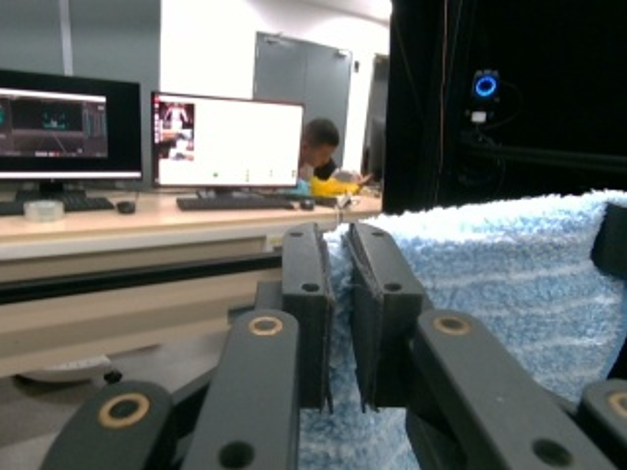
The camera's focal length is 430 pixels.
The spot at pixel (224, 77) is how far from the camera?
405.7 centimetres

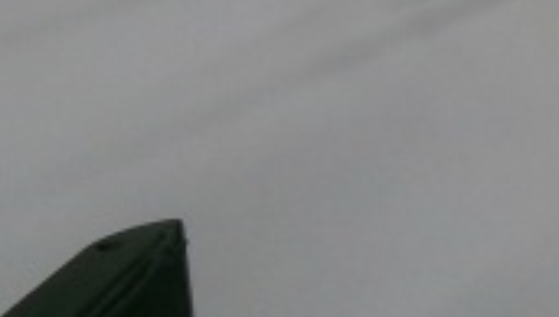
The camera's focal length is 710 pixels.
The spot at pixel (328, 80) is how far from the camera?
22.0 centimetres

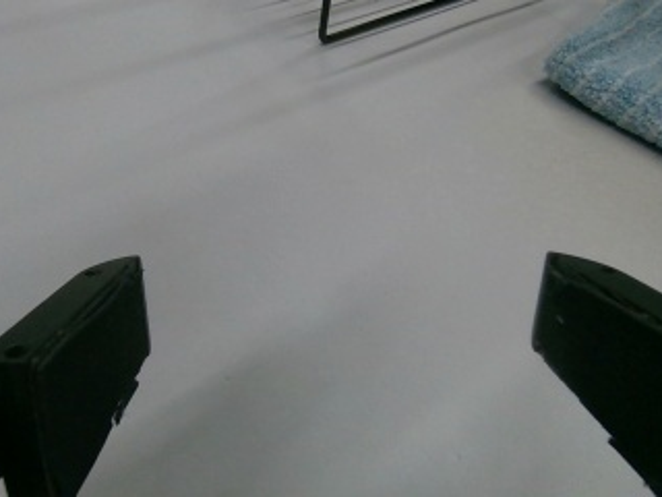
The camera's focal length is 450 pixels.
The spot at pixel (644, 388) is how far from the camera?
7.3 centimetres

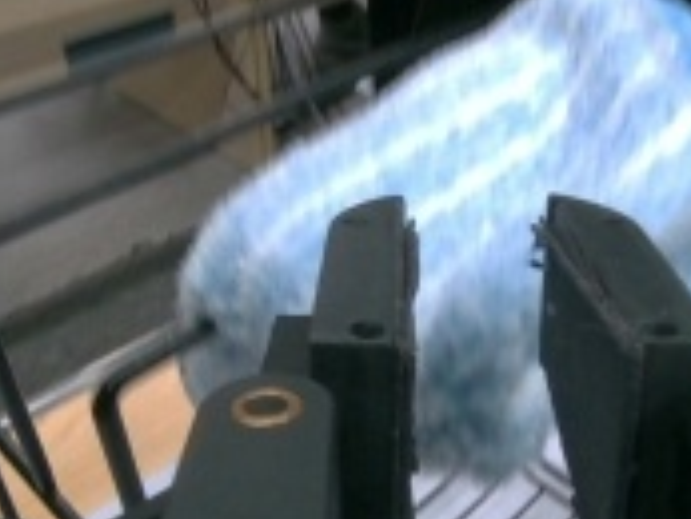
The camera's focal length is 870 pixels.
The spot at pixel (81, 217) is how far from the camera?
172.7 centimetres

